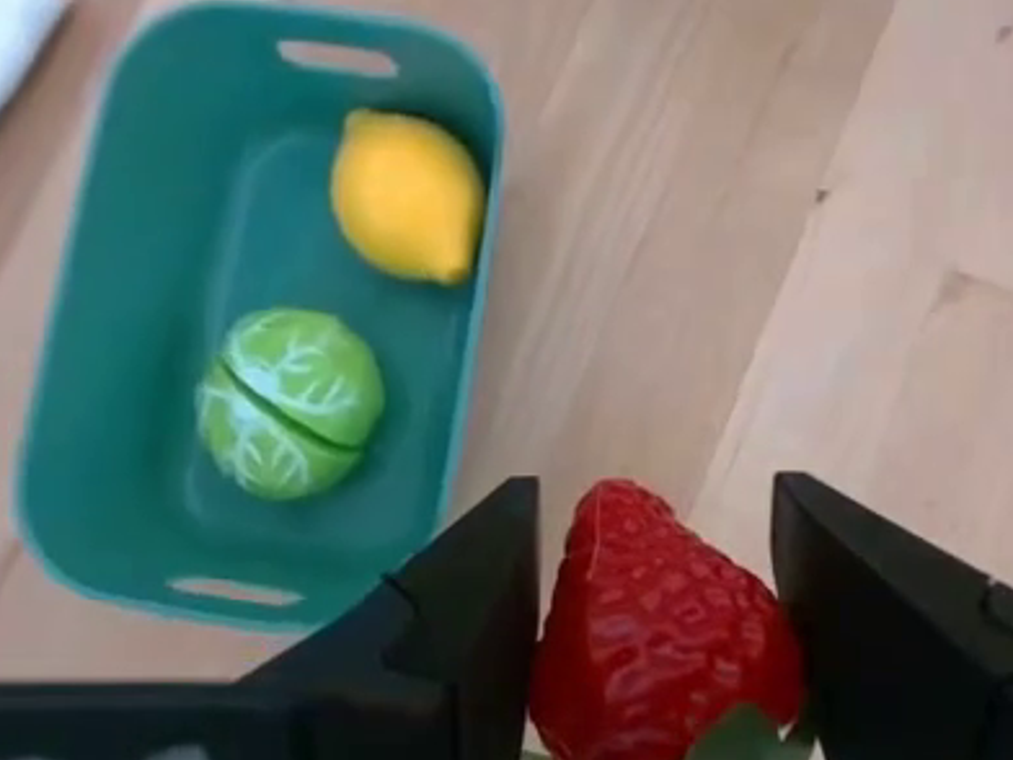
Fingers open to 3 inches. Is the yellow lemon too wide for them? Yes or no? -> No.
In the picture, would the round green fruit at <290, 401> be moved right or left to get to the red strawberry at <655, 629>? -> Right.
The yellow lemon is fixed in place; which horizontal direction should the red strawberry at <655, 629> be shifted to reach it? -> Left.
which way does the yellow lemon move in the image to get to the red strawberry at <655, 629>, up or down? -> Down.
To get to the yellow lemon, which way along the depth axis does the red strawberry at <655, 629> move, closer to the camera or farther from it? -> Farther.
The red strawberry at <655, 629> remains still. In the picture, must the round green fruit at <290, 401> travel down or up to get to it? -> Down.
